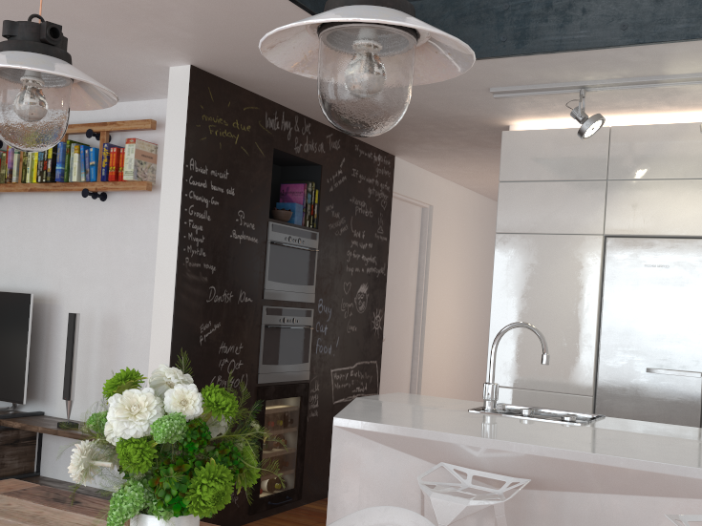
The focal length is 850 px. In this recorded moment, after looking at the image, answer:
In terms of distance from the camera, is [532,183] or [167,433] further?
[532,183]

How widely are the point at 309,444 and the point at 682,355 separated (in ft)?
7.80

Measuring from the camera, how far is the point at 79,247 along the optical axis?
17.7 ft

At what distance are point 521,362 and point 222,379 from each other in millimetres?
1750

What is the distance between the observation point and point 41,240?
5.58 meters

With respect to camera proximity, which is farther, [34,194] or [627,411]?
[34,194]

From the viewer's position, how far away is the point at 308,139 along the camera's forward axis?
213 inches

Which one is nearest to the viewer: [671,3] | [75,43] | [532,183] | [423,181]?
[671,3]

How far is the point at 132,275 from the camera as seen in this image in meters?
5.18

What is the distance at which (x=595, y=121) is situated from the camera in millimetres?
4160

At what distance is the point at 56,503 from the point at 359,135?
140 centimetres

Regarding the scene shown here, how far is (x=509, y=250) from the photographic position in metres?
5.07

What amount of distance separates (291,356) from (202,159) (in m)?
1.46

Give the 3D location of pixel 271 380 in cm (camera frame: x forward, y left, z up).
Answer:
(511, 48, -71)

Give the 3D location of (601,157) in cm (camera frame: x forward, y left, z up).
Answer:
(486, -142, 59)

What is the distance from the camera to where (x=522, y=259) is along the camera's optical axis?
5028 mm

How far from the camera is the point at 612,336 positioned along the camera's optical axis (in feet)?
15.6

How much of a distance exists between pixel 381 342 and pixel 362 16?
206 inches

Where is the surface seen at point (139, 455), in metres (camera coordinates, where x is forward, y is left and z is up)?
(1.52, 0.38, -0.35)

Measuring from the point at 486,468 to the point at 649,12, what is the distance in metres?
2.01

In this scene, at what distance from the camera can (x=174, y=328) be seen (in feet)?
14.2

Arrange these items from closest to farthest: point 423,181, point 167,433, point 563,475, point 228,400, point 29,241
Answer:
1. point 167,433
2. point 228,400
3. point 563,475
4. point 29,241
5. point 423,181

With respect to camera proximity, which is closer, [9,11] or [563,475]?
[563,475]
